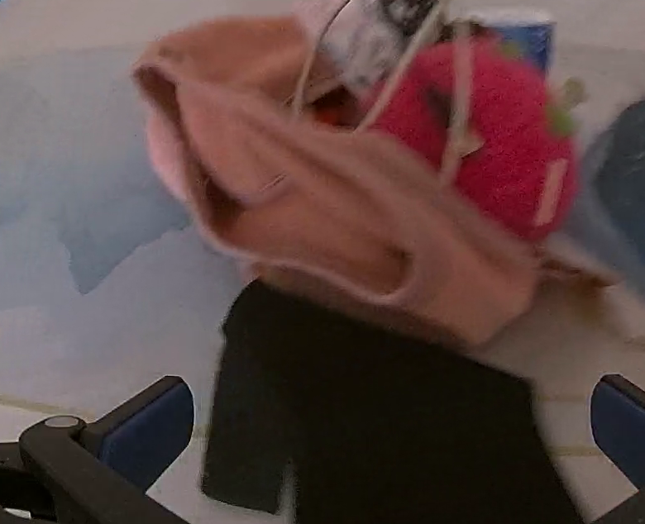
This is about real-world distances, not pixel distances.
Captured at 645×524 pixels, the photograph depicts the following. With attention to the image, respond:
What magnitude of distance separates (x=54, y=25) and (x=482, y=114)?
1.470 feet

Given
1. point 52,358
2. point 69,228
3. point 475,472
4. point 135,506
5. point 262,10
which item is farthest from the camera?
point 262,10

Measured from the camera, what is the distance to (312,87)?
0.285m

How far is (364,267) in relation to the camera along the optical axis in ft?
0.734

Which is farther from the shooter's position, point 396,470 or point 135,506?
point 396,470

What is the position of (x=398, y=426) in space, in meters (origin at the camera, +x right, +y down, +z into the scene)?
(0.027, 0.061, 0.222)

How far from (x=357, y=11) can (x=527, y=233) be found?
0.470 ft

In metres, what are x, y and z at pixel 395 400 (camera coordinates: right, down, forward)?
(0.027, 0.052, 0.228)

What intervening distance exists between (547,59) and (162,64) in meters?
0.213

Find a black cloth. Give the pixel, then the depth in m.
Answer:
(375, 445), 0.220 m

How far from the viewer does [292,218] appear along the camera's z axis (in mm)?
237

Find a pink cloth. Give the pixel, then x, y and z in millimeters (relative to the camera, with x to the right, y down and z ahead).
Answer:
[334,213], at (4, -17, 217)

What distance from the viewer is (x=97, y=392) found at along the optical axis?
250mm

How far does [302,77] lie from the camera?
283 mm

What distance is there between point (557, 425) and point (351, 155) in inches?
4.98

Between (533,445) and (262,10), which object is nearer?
(533,445)

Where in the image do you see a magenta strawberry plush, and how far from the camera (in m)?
(483,139), 0.214 m

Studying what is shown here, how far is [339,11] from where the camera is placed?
0.940 feet

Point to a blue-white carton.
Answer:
(524,31)

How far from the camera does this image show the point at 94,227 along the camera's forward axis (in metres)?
0.317

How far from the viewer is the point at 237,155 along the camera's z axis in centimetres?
23.9
